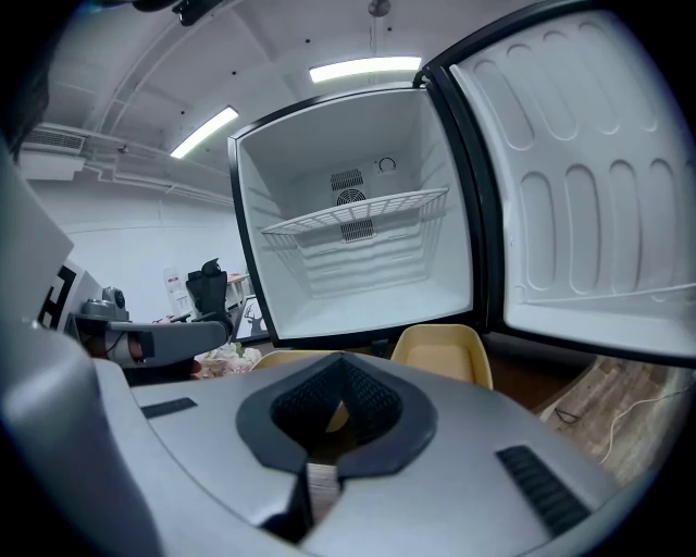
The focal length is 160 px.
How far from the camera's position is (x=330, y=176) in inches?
17.21

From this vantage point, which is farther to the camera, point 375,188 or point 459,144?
point 375,188

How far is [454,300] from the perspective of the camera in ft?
0.93

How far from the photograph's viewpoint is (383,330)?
0.921 feet

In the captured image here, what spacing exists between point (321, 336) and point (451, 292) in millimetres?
283

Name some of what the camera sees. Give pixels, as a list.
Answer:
- wire shelf [355, 218]

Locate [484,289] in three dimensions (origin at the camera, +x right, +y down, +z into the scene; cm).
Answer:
(22.0, 2.5, 21.5)

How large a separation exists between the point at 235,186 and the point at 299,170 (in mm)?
217

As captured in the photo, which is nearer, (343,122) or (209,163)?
(343,122)

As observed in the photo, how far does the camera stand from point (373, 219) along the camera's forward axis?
17.73 inches

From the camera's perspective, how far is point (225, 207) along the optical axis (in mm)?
3858

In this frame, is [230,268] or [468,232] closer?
[468,232]

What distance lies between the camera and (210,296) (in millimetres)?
1486

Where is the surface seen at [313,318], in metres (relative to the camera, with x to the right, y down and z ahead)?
(-0.074, 0.100, 0.362)

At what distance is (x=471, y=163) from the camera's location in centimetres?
17.1

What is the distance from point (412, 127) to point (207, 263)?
217.1 centimetres

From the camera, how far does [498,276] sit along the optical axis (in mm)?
187

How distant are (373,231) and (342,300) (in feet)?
0.71
